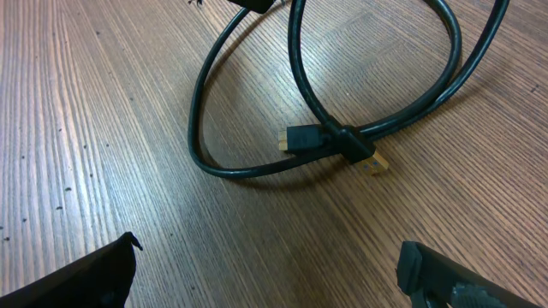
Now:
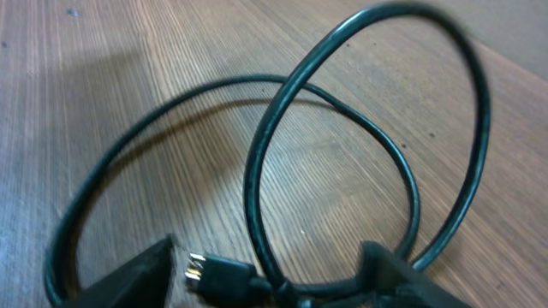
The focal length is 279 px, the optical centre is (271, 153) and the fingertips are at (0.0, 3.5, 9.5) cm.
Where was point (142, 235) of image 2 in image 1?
[237, 126]
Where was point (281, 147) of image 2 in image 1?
[318, 34]
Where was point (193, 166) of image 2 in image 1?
[254, 71]
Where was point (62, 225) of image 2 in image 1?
[190, 133]
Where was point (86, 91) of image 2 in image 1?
[162, 44]
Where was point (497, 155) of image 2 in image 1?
out of view
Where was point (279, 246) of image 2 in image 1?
[331, 108]
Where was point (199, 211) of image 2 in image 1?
[268, 101]
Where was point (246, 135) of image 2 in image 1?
[285, 32]
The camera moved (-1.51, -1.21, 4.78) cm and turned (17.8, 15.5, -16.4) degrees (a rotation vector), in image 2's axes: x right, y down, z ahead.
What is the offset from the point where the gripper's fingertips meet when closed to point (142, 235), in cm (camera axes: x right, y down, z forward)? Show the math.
Same point in image 1: (237, 126)
Lens distortion: small
Corrected for the turn = (237, 126) rotated by (-17.8, -15.5, 16.4) degrees = (152, 193)
Shift in y = 193 - 235 = -42 px
Pixels from centre = 193 - 153 = 40 px
Depth = (focal length * move down - pixels from centre * move ahead) / shift = (279 * (-1.21) - 40 * 4.78) / (-42) = (-337.59 - 191.2) / (-42) = -528.79 / (-42) = 12.6 cm
Right of the camera = (x - centre x) * depth / focal length = (142 - 271) * 12.6 / 279 = -5.8 cm
Down from the camera = (y - centre y) * depth / focal length = (235 - 153) * 12.6 / 279 = 3.7 cm
From the fingertips = (right, down, depth) - fingertips = (-5.8, 3.7, 12.6) - (0.0, 3.5, 9.5) = (-5.8, 0.2, 3.1) cm
Between the fingers? no
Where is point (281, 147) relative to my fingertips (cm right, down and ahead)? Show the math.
Same point in image 1: (318, 34)
Lens distortion: small
Corrected for the turn = (318, 34) rotated by (-17.8, -15.5, 16.4) degrees = (259, 134)
Shift in x = 259 - 281 = -22 px
Pixels from centre = 259 - 271 = -12 px
Depth = (focal length * move right - pixels from centre * move ahead) / shift = (279 * (-1.51) - (-12) * 4.78) / (-22) = (-421.29 - (-57.36)) / (-22) = -363.93 / (-22) = 16.5 cm
Right of the camera = (x - centre x) * depth / focal length = (281 - 271) * 16.5 / 279 = 0.6 cm
Down from the camera = (y - centre y) * depth / focal length = (147 - 153) * 16.5 / 279 = -0.4 cm
From the fingertips = (right, down, depth) - fingertips = (0.6, -0.4, 16.5) - (0.0, 3.5, 9.5) = (0.6, -3.9, 7.0) cm
Between the fingers? no
